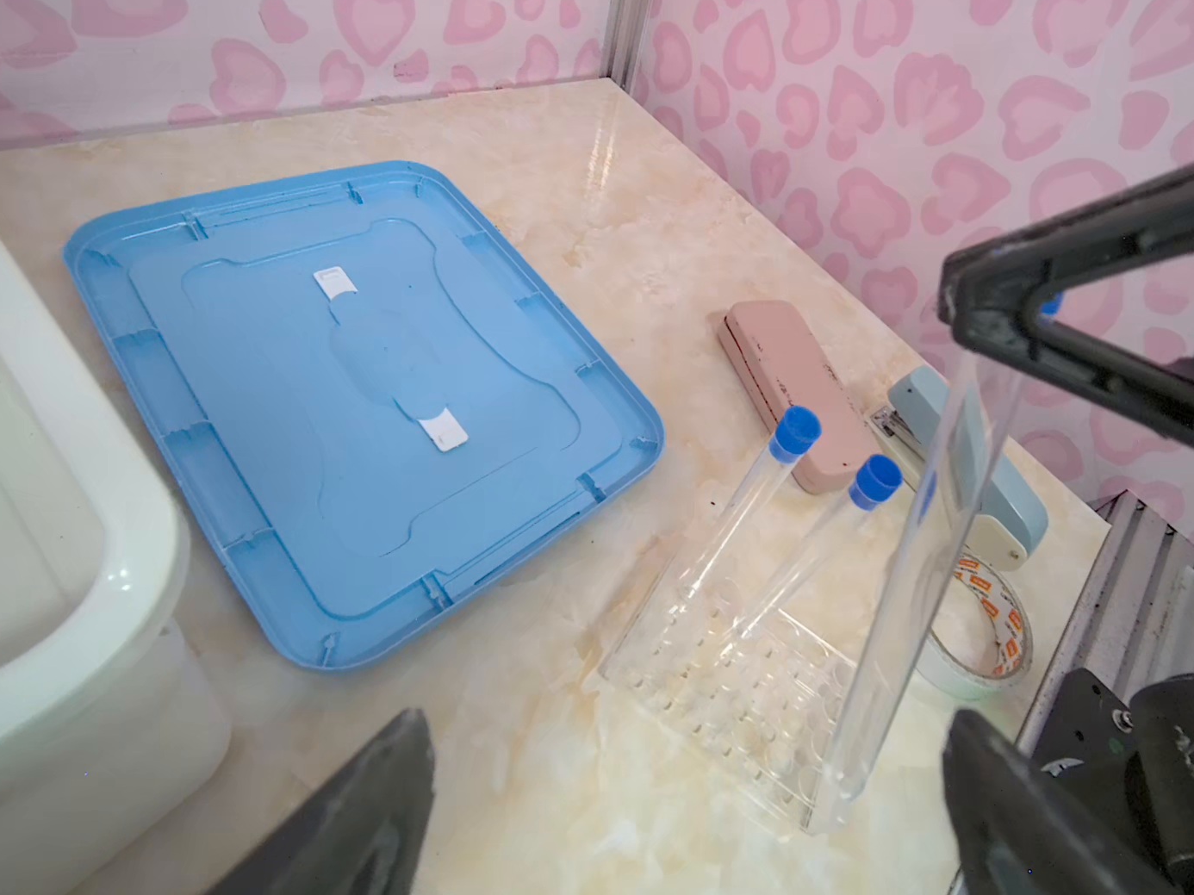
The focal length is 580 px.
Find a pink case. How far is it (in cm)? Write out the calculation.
Pixel: (792, 388)
Opposite edges: (758, 413), (834, 372)
Span in pixels = √((834 - 758)² + (413 - 372)²) = 86 px
Real span ≈ 7.0 cm
Depth = focal length × real span / span in pixels = 580 × 7.0 / 86 = 47.2 cm
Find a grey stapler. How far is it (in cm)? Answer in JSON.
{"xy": [1010, 503], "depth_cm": 40.8}
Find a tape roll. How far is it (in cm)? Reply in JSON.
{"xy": [987, 639], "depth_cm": 39.5}
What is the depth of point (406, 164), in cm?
48.2
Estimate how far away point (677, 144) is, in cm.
67.0
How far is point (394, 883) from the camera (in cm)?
8.3
